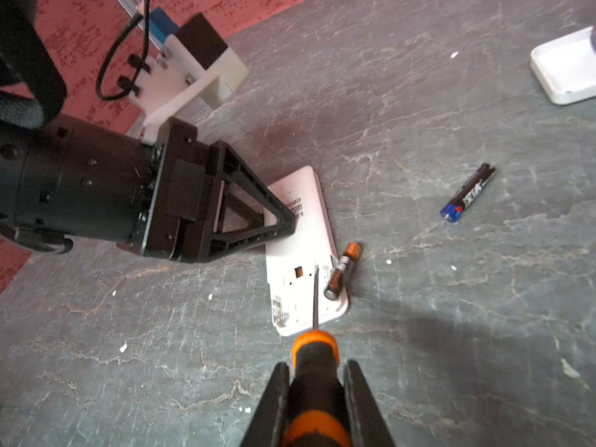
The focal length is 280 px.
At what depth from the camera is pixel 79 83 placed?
0.626m

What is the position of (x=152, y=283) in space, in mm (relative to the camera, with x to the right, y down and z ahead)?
(-152, 58, 304)

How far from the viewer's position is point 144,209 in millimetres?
149

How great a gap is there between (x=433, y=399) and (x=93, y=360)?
30.7cm

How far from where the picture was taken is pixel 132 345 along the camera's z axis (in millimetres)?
270

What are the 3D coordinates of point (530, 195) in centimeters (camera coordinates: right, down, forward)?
(13.9, -1.6, 16.0)

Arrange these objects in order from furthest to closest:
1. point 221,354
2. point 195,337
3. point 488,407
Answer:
point 195,337 → point 221,354 → point 488,407

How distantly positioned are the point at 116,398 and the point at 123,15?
801 mm

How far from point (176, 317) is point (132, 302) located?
7.7 cm

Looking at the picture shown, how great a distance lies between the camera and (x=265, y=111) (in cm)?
37.5

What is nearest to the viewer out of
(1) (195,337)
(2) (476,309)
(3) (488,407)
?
(3) (488,407)

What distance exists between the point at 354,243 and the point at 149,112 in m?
0.153

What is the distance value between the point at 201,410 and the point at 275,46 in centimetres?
49.6

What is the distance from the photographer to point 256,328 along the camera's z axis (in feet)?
0.687

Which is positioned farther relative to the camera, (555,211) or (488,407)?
(555,211)

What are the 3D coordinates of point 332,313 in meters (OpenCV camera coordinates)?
(0.022, 0.053, 0.177)

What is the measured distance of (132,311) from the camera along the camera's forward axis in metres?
0.295

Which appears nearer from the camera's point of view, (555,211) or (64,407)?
(555,211)

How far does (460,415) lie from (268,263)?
145 mm

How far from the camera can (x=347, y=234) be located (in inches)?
8.33

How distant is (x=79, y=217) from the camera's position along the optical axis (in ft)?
0.456

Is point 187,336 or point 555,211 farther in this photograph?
point 187,336

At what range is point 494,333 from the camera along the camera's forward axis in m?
0.137
